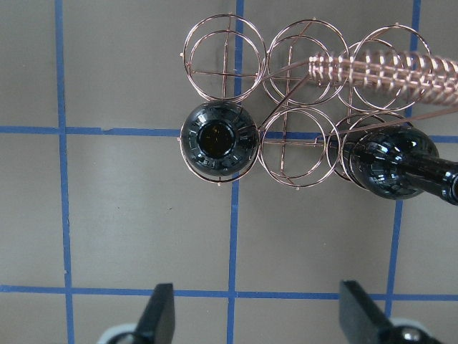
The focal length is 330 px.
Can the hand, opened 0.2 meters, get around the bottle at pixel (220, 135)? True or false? true
